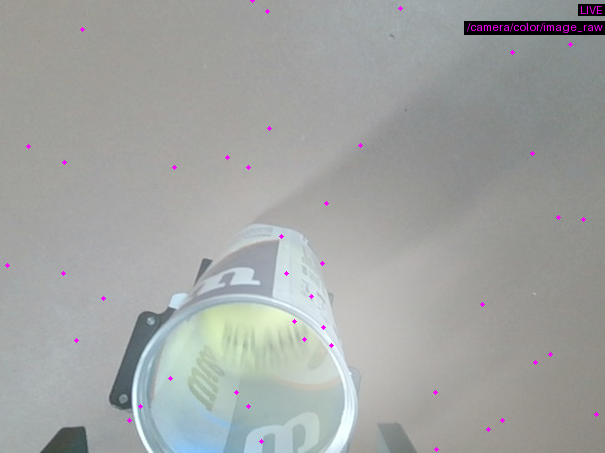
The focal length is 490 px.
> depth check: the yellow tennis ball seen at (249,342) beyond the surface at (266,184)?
no
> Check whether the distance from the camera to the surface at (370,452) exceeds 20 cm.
yes
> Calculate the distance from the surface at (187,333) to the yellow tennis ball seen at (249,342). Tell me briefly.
About 3.2 cm.
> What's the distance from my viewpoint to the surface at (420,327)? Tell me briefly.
That's 36.9 cm.
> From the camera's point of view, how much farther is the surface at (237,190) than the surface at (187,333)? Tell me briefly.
Depth difference is 15.8 cm.
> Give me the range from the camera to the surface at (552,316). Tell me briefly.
About 36.7 cm.
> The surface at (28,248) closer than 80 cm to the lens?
yes
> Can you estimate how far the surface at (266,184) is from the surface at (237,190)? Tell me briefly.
Roughly 2.1 cm in a straight line.
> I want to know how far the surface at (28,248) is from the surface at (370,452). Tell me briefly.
About 31.1 cm apart.
